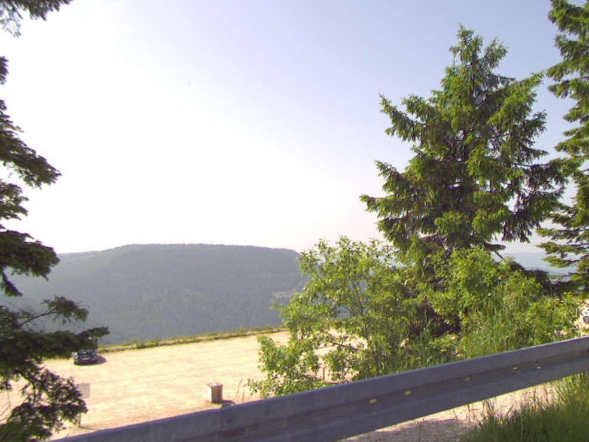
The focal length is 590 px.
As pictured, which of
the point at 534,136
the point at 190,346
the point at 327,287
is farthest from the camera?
the point at 190,346

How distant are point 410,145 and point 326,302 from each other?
4363 millimetres

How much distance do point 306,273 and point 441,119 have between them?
5.70 m

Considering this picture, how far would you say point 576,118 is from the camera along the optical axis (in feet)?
68.1

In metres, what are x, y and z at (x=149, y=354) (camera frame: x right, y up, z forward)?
(-11.26, -10.00, 45.80)

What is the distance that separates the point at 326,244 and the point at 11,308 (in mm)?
4032

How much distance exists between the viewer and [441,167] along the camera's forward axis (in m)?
12.2

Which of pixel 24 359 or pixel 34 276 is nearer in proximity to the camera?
pixel 34 276

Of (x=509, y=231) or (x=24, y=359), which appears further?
(x=24, y=359)

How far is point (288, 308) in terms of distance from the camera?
8799 mm

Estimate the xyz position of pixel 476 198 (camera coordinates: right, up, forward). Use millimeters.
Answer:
(3488, 410, 11429)

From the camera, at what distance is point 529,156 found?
11.7m

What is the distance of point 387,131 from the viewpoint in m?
12.3

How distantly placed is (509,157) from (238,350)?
3780cm

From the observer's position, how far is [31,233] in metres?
5.60

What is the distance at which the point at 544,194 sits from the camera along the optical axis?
11.8m

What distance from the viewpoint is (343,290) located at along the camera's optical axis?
784 centimetres

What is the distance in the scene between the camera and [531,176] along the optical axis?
480 inches

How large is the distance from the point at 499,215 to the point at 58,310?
794 cm

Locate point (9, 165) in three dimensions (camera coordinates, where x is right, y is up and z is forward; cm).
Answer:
(-288, 54, 600)

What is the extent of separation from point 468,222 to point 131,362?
36385 millimetres

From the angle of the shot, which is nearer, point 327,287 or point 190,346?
point 327,287

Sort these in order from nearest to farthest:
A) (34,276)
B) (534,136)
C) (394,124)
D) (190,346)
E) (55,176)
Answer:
(34,276), (55,176), (534,136), (394,124), (190,346)
